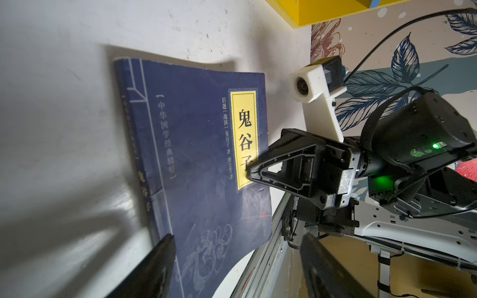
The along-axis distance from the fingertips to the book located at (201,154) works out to 5.0 centimetres.
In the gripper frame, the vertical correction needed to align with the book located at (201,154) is 2.5 centimetres up.
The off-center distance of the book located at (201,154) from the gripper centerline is 2.6 centimetres left.
